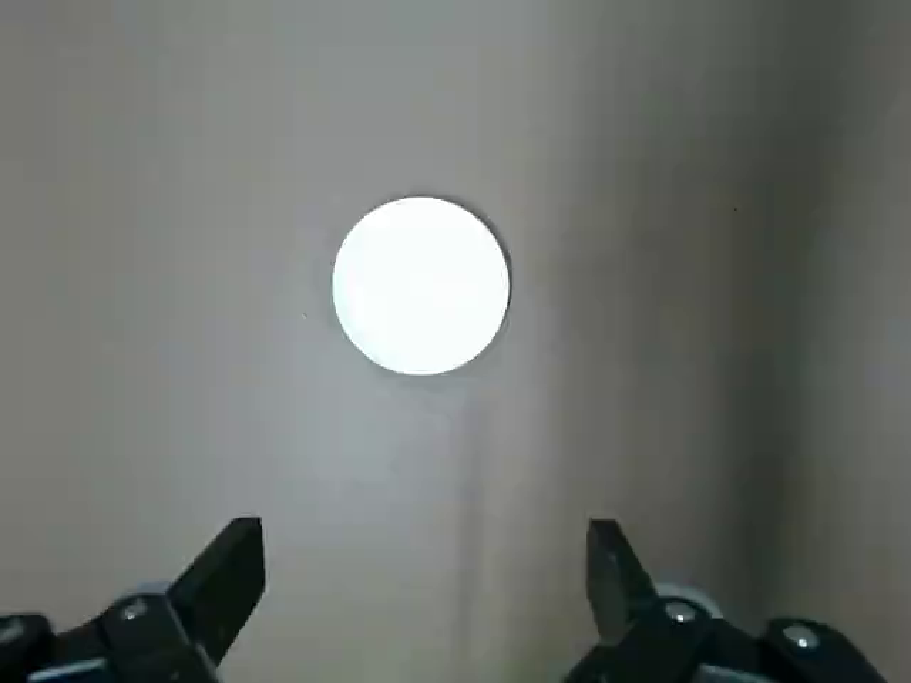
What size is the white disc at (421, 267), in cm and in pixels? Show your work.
Real span ~ 18.6 cm
Edge pixels: (421, 198), (421, 374)
Span in the image = 374 - 198 = 176 px
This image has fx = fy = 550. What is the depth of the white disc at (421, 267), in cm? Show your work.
Depth = focal length * real span / span in the image = 550 * 18.6 / 176 = 58.1 cm
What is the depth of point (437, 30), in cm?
55.8
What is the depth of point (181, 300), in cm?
60.7
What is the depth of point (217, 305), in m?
0.606
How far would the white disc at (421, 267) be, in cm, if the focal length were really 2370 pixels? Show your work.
Depth = focal length * real span / span in the image = 2370 * 18.6 / 176 = 250.5 cm
